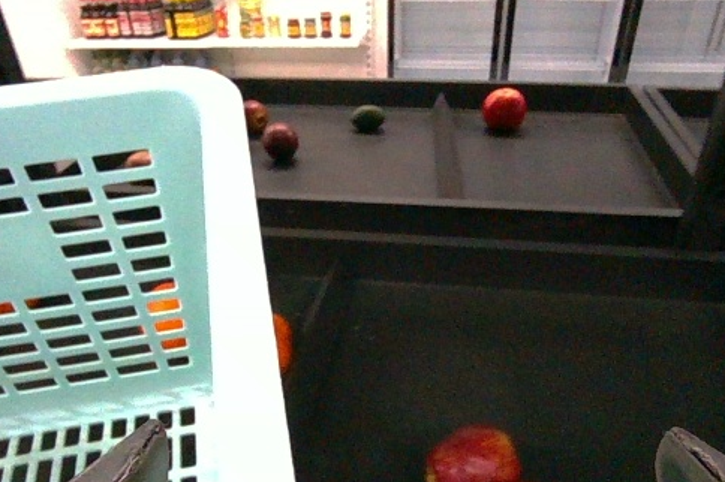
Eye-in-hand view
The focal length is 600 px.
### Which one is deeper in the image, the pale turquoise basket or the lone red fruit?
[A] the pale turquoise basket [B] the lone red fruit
B

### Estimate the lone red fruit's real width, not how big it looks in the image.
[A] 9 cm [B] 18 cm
A

